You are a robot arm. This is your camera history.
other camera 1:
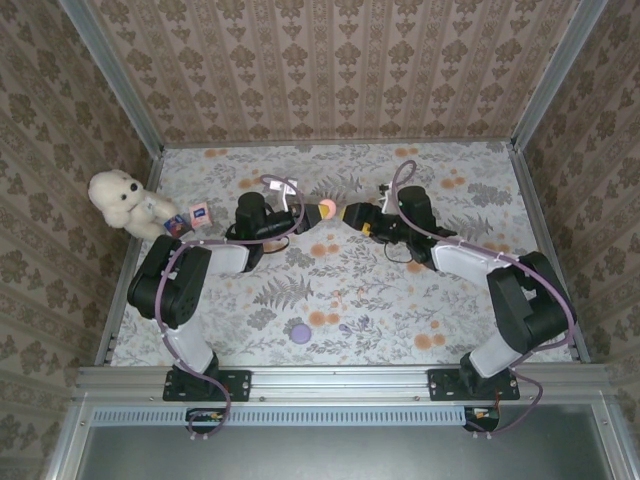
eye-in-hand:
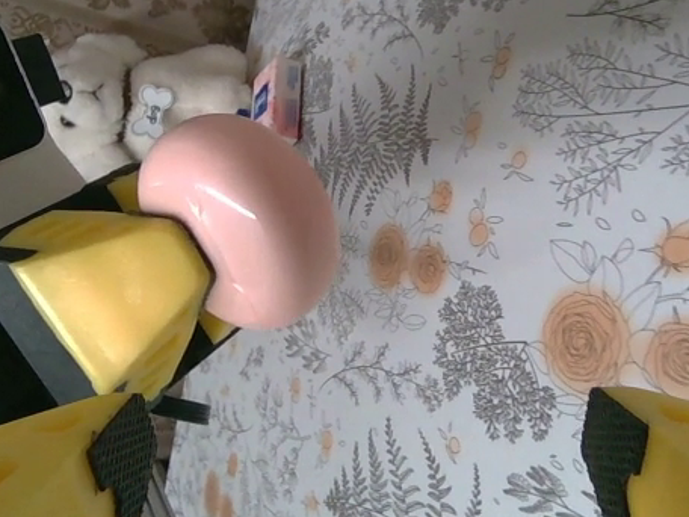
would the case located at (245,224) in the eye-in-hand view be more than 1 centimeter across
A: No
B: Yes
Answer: B: Yes
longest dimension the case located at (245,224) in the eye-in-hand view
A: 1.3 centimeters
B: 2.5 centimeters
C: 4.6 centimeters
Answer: C: 4.6 centimeters
